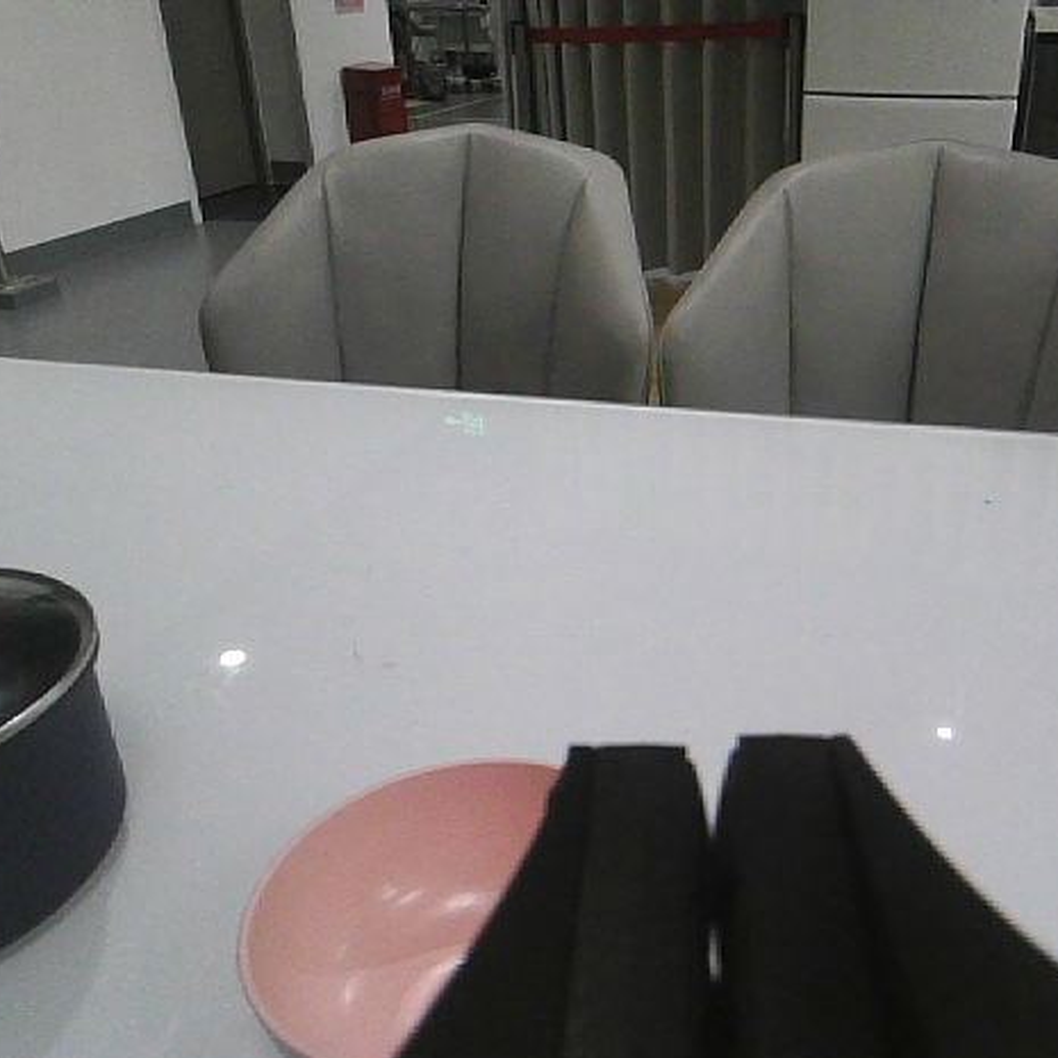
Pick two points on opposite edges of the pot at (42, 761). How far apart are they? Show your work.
True span ≈ 14.5 cm
Edge pixels: (44, 576), (44, 920)
Span in pixels = 920 − 576 = 344 px
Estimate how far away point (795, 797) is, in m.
0.102
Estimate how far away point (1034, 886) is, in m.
0.441
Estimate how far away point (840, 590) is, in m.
0.648
